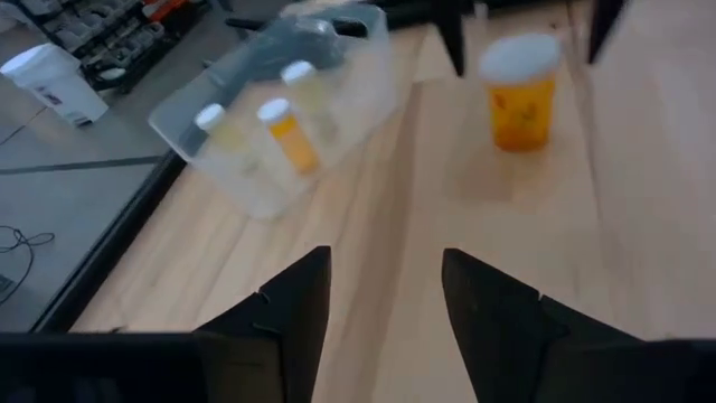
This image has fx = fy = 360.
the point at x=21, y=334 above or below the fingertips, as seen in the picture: Below.
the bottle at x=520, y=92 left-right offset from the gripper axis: 9 cm to the right.
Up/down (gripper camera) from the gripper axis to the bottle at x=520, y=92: Up.
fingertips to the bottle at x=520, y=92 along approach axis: 13 cm.
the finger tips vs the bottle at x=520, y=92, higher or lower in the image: Lower.
